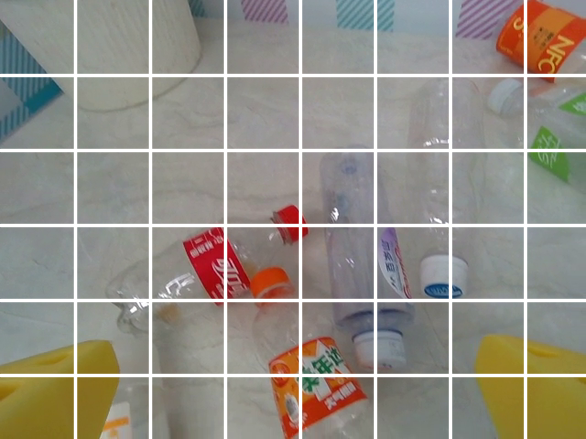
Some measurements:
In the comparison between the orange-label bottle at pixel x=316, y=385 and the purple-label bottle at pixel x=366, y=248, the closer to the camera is the orange-label bottle.
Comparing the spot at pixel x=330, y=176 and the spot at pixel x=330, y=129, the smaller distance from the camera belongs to the spot at pixel x=330, y=176.
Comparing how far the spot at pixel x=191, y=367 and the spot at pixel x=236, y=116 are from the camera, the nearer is the spot at pixel x=191, y=367.
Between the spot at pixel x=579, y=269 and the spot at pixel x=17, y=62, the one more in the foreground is the spot at pixel x=579, y=269.
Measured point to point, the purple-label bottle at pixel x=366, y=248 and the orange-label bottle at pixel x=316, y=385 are 98 millimetres apart.
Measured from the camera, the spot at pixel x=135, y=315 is 255 millimetres away.
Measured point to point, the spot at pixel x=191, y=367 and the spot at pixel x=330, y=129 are 283 millimetres apart.
